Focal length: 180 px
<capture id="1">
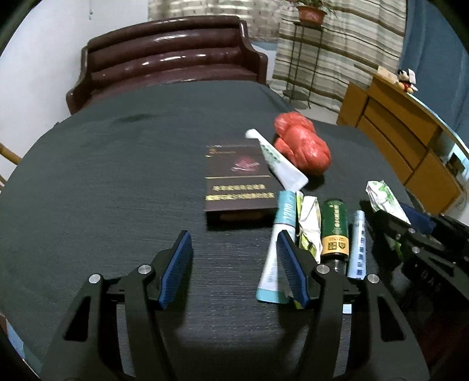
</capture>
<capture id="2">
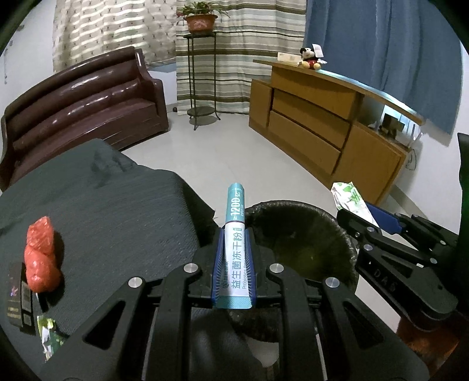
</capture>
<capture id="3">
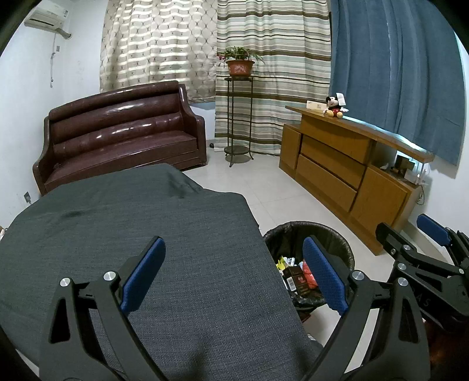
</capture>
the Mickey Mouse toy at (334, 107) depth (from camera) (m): 1.16
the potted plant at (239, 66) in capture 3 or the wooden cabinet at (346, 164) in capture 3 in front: wooden cabinet
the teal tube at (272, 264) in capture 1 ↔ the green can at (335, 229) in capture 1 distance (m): 0.05
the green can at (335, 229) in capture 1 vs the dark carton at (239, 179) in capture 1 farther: dark carton
